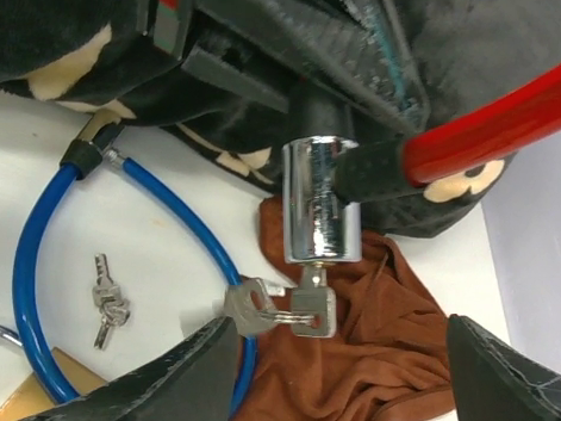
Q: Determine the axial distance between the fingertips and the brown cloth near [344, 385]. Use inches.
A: About 4.8 in.
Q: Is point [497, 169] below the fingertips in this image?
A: No.
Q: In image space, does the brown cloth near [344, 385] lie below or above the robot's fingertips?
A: Below.
